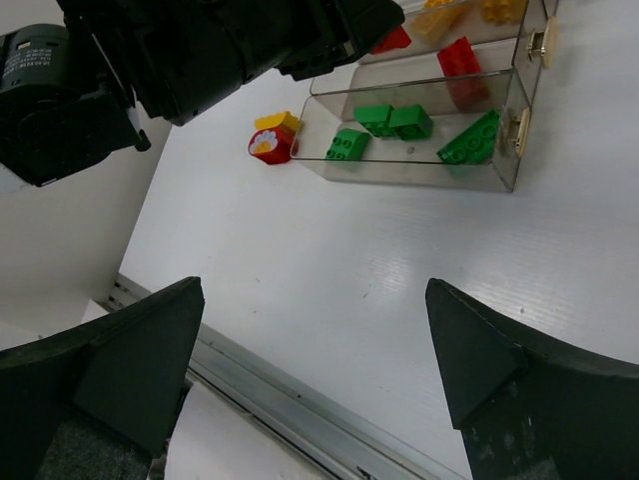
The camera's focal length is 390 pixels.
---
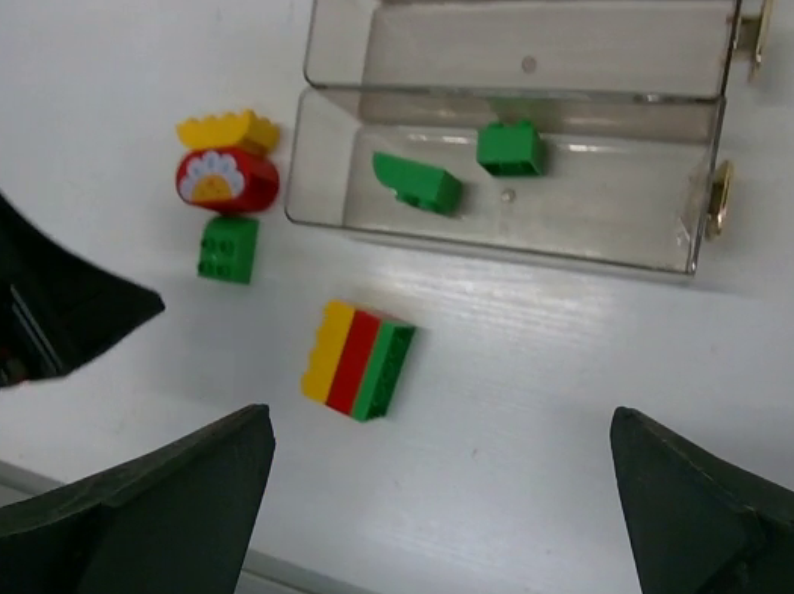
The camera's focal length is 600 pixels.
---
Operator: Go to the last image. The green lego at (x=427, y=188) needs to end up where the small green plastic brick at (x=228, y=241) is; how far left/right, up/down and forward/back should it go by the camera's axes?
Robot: left by 5.5 in / down by 0.7 in / forward by 2.5 in
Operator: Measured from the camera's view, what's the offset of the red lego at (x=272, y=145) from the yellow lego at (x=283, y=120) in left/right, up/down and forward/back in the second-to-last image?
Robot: left by 0.5 in / down by 1.3 in / back by 0.1 in
